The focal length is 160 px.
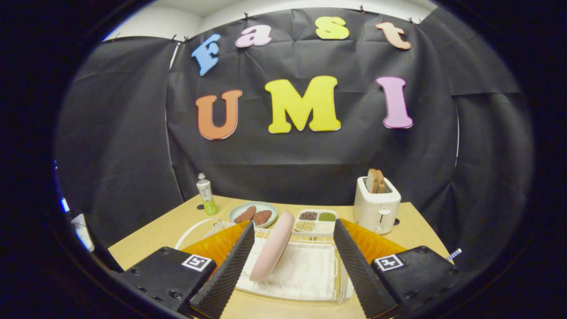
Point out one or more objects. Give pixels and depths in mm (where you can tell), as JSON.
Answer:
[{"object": "table", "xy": [135, 243]}, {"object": "plate", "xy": [265, 223], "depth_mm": 567}, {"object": "toaster", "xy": [376, 203], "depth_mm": 397}, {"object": "dish rack", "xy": [311, 276], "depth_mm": 290}, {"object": "bottle", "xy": [205, 193], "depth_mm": 603}]

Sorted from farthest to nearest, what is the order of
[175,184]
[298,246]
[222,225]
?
[175,184]
[222,225]
[298,246]

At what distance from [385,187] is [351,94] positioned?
20.01 inches

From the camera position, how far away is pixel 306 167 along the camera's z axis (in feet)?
2.551

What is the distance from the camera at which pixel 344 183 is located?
0.750 meters

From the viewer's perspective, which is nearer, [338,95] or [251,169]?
[338,95]

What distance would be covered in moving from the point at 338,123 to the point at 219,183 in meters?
0.756

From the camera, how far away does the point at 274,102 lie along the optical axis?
2.453 ft

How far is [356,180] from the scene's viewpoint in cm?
73.4

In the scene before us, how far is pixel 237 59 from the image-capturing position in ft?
2.331

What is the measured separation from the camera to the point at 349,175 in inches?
29.04

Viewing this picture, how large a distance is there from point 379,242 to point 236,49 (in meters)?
1.061

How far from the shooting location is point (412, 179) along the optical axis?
2.133ft

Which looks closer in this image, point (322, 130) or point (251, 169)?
point (322, 130)

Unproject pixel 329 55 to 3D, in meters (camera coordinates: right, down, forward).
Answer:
(0.220, -0.610, 0.634)

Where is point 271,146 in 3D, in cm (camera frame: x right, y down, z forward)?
(-5.9, -7.4, 80.0)

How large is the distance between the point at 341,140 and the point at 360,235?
67.3 cm

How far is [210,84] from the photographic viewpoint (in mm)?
775
